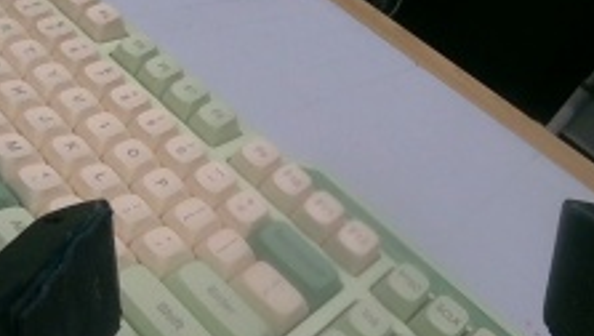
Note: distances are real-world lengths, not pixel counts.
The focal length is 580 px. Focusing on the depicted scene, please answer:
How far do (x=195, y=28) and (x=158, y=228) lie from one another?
8.81 inches

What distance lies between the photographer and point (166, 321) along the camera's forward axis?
0.181 metres

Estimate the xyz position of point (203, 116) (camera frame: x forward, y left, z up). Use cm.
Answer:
(26.1, 4.2, 2.3)

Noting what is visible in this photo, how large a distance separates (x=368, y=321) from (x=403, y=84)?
0.901ft

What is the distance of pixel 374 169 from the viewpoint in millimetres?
347

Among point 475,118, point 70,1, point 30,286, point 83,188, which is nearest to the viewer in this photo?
point 30,286

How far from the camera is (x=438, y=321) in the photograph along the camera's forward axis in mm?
215

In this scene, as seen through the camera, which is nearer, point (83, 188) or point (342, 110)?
point (83, 188)

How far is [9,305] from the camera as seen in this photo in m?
0.065

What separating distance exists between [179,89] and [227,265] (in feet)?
0.320

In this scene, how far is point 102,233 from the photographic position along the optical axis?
9.1cm

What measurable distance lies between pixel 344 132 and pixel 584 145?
147.8 cm

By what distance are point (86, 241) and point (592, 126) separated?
1.742 metres

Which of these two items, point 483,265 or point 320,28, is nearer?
point 483,265

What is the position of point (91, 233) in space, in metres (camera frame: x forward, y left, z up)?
(0.086, 0.031, -0.010)

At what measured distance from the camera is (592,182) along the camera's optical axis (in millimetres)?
454

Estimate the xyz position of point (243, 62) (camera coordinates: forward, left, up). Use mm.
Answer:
(387, 35, 68)

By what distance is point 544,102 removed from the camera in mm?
1686

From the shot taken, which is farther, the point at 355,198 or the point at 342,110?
the point at 342,110

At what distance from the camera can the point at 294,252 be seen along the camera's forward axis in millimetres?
219

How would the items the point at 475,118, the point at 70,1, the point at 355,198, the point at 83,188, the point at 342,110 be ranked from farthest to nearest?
the point at 475,118, the point at 342,110, the point at 70,1, the point at 355,198, the point at 83,188

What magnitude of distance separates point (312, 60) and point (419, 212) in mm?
151

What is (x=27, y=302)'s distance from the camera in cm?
6.7
